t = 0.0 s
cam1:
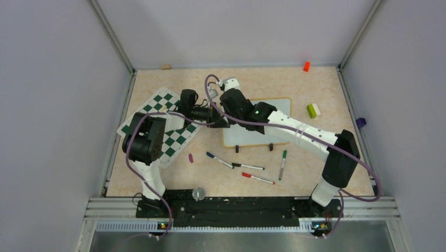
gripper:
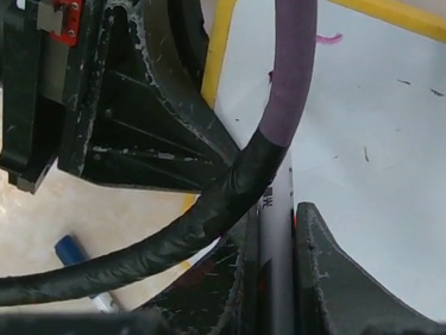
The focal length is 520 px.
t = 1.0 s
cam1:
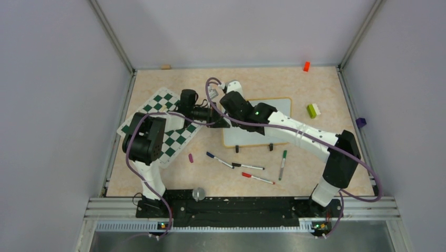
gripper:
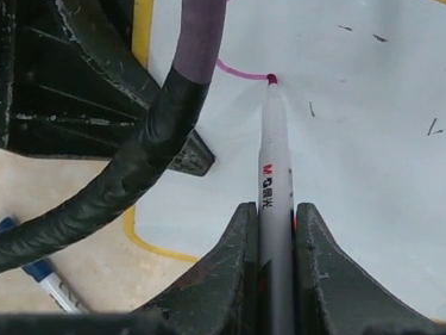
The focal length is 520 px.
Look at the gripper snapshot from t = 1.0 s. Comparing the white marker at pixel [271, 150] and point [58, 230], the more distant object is the white marker at pixel [271, 150].
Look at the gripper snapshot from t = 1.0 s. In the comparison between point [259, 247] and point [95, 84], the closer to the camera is point [259, 247].
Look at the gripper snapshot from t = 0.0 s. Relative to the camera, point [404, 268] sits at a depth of 0.25 meters.
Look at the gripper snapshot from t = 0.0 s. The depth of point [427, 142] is 0.18 meters.
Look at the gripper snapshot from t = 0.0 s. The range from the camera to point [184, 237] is 0.12 meters.
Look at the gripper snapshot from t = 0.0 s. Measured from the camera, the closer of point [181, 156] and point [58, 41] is point [58, 41].
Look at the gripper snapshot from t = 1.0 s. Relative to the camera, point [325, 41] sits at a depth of 0.17 meters.
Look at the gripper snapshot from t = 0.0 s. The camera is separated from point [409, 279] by 0.25 meters.
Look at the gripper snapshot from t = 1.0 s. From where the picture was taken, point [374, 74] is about 0.17 meters away.
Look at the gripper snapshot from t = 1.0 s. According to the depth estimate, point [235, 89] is 0.19 meters from the camera.
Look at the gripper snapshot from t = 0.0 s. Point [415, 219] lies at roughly 0.22 meters from the camera.
